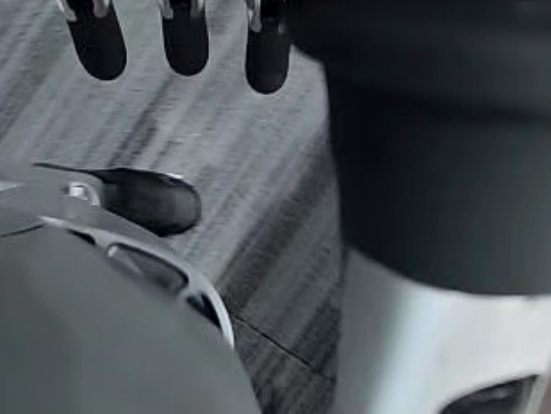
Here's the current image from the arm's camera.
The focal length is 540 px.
Q1. Which has the larger depth value, point 32,264 or point 318,172?
A1. Point 318,172 is farther.

Q2. If I'm looking through this camera, how far away is point 8,54, in cm?
A2. It's about 57.5 cm away.

Q3. If I'm looking through this camera, how far away is point 82,6, in cm?
A3. 15.1 cm, roughly.

